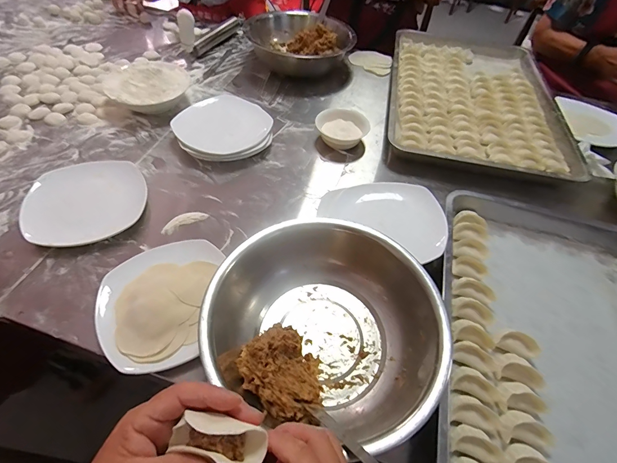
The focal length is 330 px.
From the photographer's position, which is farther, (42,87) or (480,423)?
(42,87)

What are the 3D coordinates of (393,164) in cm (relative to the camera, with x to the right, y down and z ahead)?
(17.8, -14.0, 69.9)

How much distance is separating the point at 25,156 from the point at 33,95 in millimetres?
192

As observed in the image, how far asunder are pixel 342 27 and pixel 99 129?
624 mm

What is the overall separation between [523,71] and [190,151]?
0.885 metres

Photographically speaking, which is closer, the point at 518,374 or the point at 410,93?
the point at 518,374

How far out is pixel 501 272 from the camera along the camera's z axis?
534 mm

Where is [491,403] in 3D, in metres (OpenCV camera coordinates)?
(0.221, 0.207, 0.401)

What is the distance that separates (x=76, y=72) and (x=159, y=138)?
0.326m

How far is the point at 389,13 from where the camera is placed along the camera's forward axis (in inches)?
39.34

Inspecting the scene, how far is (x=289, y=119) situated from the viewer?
0.743 meters

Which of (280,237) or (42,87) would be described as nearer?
(280,237)

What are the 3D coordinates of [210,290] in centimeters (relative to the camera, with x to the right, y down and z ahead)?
(-11.7, 7.0, 39.4)

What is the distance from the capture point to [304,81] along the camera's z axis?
865 mm

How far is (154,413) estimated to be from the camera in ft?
0.762

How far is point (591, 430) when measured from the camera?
0.395 m

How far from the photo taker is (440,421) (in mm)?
355

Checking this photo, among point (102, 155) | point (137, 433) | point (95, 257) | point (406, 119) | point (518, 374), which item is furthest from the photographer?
point (406, 119)

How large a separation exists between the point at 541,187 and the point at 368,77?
1.617 feet

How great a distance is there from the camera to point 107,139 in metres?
0.656

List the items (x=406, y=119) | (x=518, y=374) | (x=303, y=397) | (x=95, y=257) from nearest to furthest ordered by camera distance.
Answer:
(x=303, y=397), (x=518, y=374), (x=95, y=257), (x=406, y=119)

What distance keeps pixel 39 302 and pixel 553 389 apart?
695 mm

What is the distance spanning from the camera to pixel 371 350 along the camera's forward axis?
1.450 ft
